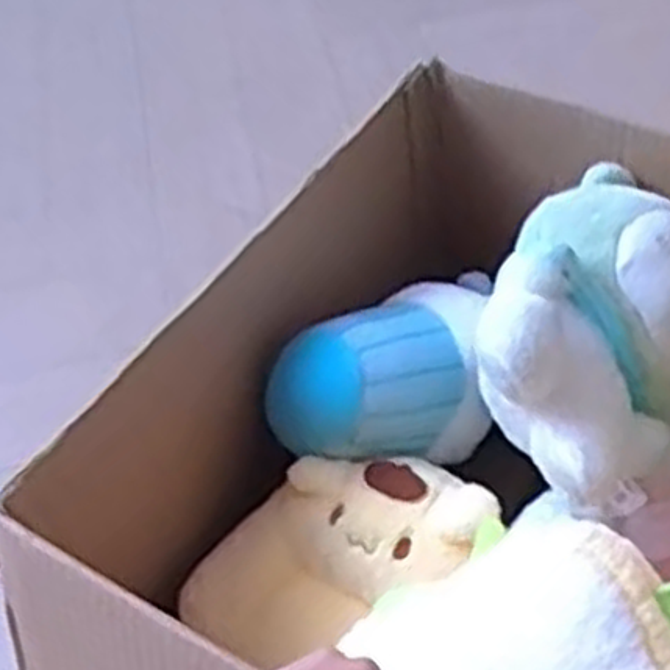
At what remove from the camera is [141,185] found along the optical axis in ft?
3.821

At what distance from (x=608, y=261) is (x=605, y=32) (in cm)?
62.9

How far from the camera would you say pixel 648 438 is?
63.1cm

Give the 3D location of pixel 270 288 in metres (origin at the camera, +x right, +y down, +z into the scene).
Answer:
(-0.038, -0.028, 0.692)

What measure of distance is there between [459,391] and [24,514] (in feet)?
0.865

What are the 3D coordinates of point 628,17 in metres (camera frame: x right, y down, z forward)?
(0.312, -0.336, 1.202)

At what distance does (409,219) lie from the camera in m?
0.761

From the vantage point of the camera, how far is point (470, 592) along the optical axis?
1.807 ft

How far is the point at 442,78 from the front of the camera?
0.757 m

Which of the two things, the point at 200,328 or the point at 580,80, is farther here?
the point at 580,80

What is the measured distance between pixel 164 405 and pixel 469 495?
182 mm

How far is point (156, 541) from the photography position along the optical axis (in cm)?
67.3

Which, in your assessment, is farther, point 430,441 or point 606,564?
point 430,441

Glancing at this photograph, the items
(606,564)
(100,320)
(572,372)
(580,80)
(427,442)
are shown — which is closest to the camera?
(606,564)

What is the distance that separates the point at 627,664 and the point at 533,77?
0.862 metres

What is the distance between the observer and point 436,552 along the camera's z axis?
645 millimetres

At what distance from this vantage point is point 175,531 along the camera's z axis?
684mm

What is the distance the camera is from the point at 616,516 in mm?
672

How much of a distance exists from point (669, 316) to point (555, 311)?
70mm

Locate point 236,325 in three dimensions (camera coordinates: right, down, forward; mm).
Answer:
(-58, -5, 677)

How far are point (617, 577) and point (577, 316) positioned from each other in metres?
0.172

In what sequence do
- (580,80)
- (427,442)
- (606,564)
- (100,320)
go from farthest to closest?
(580,80)
(100,320)
(427,442)
(606,564)

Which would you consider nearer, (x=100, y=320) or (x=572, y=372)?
(x=572, y=372)
